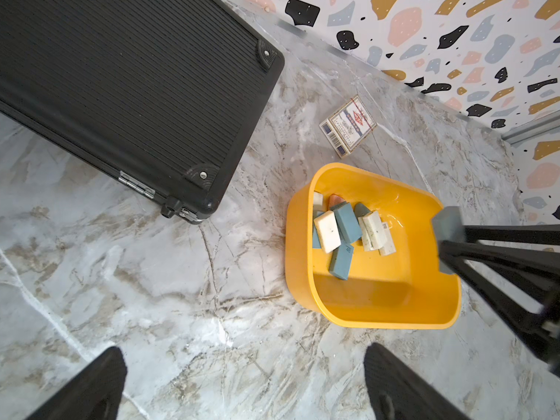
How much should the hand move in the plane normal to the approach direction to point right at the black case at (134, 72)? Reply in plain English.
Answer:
The sideways and vertical offset from the gripper's axis to the black case at (134, 72) is 9.4 centimetres to the left and 9.4 centimetres up.
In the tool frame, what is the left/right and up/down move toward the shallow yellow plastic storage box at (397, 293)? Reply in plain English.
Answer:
The in-plane displacement from the gripper axis to the shallow yellow plastic storage box at (397, 293) amounts to 22.1 centimetres to the right and 16.8 centimetres down.
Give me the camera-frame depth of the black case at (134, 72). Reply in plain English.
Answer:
About 21.2 centimetres from the camera.
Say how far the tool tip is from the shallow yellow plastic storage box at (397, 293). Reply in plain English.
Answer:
About 34.9 centimetres from the shallow yellow plastic storage box.
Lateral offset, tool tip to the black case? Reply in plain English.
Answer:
About 9.4 centimetres to the left.
